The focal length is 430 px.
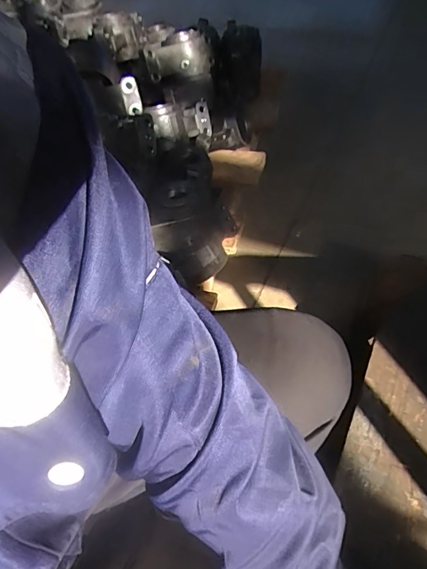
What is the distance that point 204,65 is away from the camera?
1.099 metres

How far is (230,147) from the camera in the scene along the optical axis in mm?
1126

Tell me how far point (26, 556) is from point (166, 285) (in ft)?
0.490

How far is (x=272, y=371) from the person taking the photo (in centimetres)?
32.9

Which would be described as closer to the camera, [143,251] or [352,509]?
[143,251]

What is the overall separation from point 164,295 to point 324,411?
0.605ft

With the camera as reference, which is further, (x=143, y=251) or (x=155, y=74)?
(x=155, y=74)

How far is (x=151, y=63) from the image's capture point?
1052 millimetres

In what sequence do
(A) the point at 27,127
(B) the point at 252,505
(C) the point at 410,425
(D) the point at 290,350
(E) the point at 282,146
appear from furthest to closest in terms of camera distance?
1. (E) the point at 282,146
2. (C) the point at 410,425
3. (D) the point at 290,350
4. (B) the point at 252,505
5. (A) the point at 27,127

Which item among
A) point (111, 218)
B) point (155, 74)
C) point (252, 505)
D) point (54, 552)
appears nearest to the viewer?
point (111, 218)

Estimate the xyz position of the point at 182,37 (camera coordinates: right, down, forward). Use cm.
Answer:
(-7.8, -61.6, 106.2)

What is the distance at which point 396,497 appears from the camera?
579 mm

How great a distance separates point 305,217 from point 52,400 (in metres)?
1.069

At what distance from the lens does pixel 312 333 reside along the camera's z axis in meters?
0.342

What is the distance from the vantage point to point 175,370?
0.231 meters

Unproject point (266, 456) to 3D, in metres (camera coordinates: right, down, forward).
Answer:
(0.035, 0.113, 0.280)

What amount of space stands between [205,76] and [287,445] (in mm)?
1064

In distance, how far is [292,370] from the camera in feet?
1.084

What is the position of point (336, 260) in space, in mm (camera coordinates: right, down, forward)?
(296, -59, 1024)

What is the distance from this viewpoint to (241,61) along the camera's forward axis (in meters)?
1.171

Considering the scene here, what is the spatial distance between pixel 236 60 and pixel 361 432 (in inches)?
40.07

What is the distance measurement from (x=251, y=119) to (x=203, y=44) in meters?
0.258

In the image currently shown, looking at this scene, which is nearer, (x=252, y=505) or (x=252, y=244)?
(x=252, y=505)
